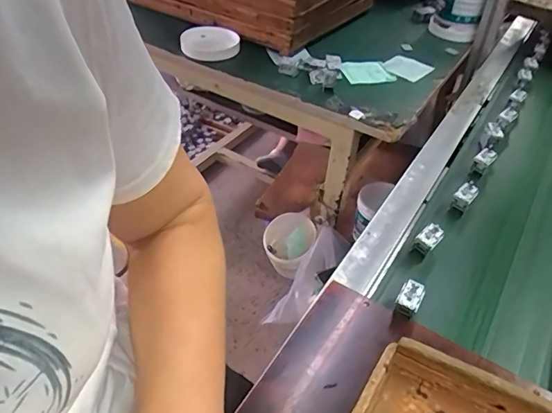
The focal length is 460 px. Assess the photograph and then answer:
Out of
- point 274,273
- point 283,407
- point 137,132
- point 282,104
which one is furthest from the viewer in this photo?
point 274,273

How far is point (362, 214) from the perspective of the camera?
3.582 feet

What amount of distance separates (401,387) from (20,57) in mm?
431

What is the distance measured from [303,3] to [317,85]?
0.497 feet

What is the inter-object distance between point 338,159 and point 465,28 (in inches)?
16.43

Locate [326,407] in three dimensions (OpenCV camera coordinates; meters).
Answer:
(0.050, 0.197, 0.452)

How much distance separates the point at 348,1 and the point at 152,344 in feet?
3.243

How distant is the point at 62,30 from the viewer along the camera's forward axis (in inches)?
7.79

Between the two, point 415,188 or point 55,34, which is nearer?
point 55,34

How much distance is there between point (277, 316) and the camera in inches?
41.30

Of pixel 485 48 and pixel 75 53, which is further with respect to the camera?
pixel 485 48

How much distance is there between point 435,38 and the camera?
1.025m

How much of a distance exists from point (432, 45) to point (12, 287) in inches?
39.87

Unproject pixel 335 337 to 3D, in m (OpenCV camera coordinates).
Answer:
(0.067, 0.146, 0.518)

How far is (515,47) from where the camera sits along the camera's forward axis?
107.1 centimetres

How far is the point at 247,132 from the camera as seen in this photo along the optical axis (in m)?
1.833

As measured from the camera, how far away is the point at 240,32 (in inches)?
36.65

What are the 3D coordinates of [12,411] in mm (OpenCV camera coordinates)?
(-115, 89, 201)

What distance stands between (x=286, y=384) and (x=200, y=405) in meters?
0.217

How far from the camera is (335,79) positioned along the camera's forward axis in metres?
0.844

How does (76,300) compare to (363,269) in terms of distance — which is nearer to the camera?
(76,300)

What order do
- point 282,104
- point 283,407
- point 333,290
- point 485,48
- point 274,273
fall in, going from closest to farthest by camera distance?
point 283,407 → point 333,290 → point 282,104 → point 485,48 → point 274,273

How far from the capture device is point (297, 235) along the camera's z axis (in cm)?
105.2
